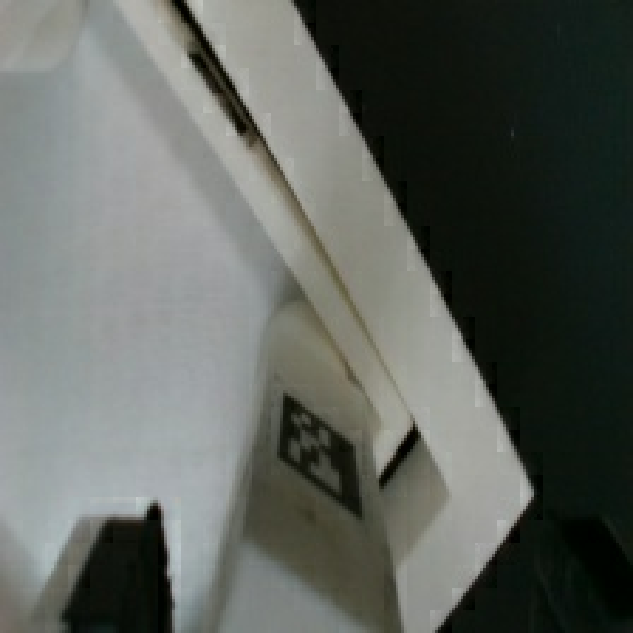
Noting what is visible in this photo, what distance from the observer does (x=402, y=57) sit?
15.1 centimetres

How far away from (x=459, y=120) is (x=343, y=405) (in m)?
0.07

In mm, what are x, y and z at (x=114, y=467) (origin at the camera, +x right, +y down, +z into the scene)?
(-78, 33, 170)

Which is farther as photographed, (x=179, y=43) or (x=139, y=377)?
(x=139, y=377)

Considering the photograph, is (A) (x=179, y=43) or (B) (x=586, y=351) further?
(B) (x=586, y=351)

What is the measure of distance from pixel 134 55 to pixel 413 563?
0.13 m

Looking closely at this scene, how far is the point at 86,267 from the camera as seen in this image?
157mm

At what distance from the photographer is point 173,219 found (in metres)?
0.15

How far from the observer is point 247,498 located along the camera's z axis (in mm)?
83

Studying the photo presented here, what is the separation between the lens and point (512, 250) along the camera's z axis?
16.3cm

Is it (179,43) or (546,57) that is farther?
(546,57)

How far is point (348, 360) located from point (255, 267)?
1.61 inches

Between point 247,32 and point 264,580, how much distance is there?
3.28 inches

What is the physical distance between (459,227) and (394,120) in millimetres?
32

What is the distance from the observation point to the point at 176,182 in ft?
0.50

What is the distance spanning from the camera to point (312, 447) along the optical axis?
0.11 metres

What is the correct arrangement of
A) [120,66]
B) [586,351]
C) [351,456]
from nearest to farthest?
[351,456]
[120,66]
[586,351]

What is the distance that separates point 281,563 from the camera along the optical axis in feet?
0.25

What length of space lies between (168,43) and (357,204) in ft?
0.19

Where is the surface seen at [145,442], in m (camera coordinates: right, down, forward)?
(-0.066, 0.028, 0.168)

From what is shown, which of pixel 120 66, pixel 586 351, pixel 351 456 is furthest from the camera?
pixel 586 351

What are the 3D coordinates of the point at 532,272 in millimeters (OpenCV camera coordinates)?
(77, -8, 164)

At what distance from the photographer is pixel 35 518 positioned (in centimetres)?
17.1
